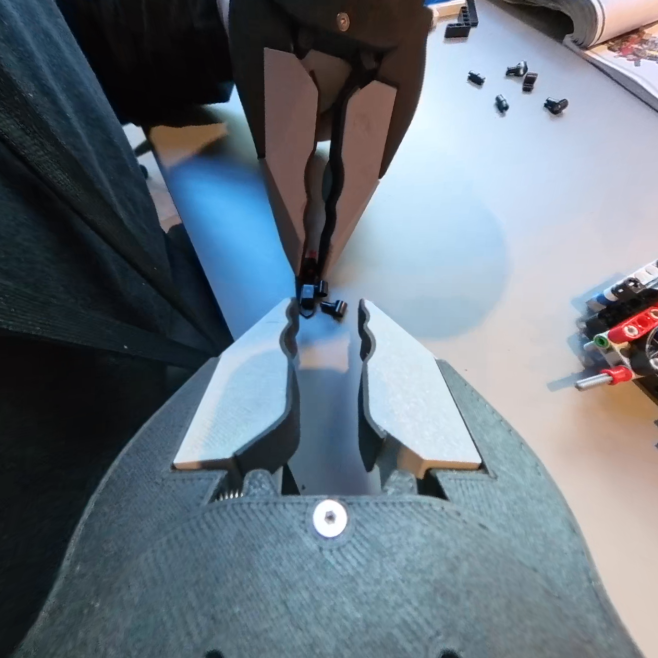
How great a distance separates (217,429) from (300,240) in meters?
0.111

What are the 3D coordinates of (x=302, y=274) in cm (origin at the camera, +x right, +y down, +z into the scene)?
(-1.6, -3.4, 17.2)

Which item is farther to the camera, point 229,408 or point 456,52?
point 456,52

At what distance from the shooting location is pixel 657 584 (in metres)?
0.113

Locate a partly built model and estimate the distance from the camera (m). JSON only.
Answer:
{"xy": [619, 334], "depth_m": 0.127}

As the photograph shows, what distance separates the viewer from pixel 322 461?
5.48 inches

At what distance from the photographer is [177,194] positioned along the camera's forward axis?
219 millimetres

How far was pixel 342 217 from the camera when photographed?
0.153m

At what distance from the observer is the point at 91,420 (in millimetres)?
104

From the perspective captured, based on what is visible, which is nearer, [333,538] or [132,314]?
[333,538]

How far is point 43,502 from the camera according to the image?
8.6 cm

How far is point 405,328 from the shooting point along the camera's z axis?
6.44 inches

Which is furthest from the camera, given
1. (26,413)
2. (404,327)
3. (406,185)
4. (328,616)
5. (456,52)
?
(456,52)

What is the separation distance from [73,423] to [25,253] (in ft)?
0.190

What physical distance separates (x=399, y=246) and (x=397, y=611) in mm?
179

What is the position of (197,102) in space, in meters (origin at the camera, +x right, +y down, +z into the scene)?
(-0.116, -0.201, 0.245)

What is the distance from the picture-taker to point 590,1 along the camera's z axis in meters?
0.227

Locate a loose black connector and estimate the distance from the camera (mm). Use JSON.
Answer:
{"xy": [334, 307], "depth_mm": 165}

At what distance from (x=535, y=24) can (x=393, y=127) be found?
0.292 m
